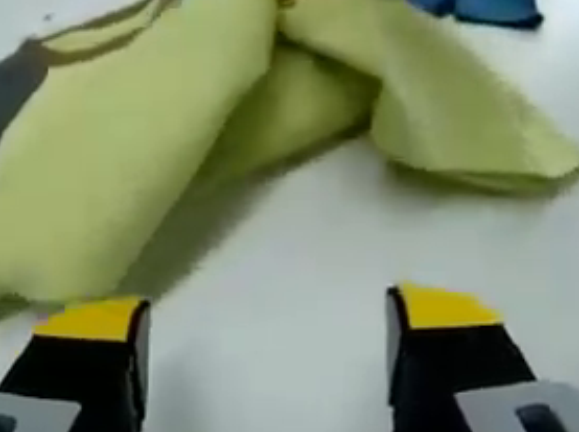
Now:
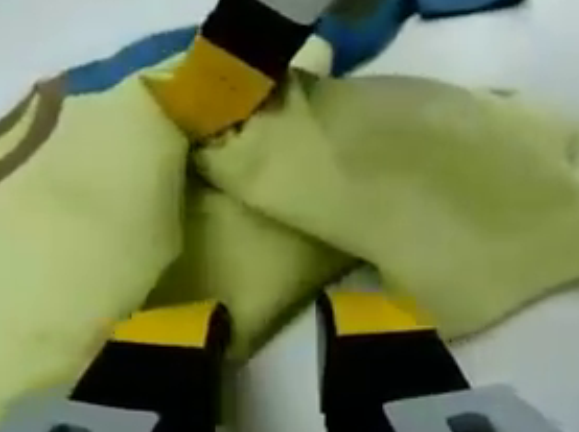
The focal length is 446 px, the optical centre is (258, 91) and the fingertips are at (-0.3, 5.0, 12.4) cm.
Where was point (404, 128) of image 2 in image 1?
[425, 33]
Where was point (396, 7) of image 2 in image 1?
[439, 2]
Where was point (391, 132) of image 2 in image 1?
[417, 31]
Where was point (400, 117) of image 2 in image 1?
[423, 26]
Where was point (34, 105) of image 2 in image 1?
[155, 2]
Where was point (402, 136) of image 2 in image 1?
[422, 37]
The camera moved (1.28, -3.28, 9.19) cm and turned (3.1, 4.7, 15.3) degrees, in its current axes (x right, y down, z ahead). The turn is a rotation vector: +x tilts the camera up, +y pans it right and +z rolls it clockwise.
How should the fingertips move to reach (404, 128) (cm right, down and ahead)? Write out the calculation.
In image 1: (425, 33)
Lens distortion: too large to triangulate
Depth ≈ 13.0 cm
Right of the camera = (x − centre x) × depth / focal length = (404 − 258) × 13.0 / 446 = 4.3 cm
Down from the camera = (y − centre y) × depth / focal length = (128 − 91) × 13.0 / 446 = 1.1 cm
Offset = (right, down, depth) − fingertips = (4.3, 1.1, 13.0) − (-0.3, 5.0, 12.4) = (4.6, -3.9, 0.6) cm
Would the fingertips close on that exact spot? no
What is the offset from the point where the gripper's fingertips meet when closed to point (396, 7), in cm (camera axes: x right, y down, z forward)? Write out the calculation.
In image 1: (439, 2)
Lens distortion: too large to triangulate
Depth ≈ 25.9 cm
Right of the camera ≈ 8.4 cm
Down from the camera ≈ -5.1 cm
Offset = (right, down, depth) − fingertips = (8.4, -5.1, 25.9) − (-0.3, 5.0, 12.4) = (8.7, -10.1, 13.5) cm
Would the fingertips close on that exact spot? no
